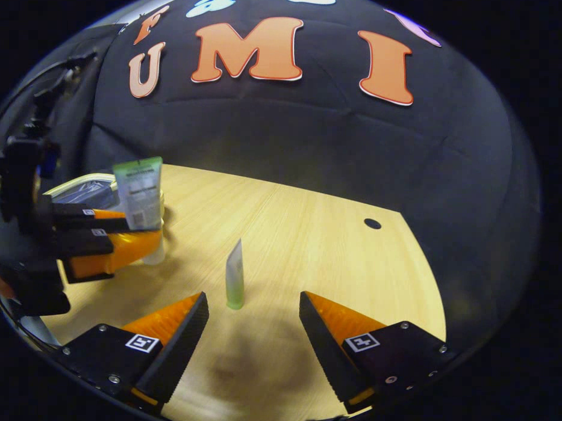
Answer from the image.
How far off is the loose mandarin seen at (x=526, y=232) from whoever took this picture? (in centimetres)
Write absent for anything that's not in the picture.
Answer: absent
How far off is the spot at (x=169, y=243) from whoever took this picture? (in centimetres)
Answer: 33 cm.
Find the light wooden table. Give the pixel, then the depth in centimetres. Write absent for anything that's not in the picture.
Answer: (x=315, y=245), 40 cm
Now find how far the spot at (x=179, y=288) is from the spot at (x=343, y=177). (in centimetres)
Answer: 56 cm.
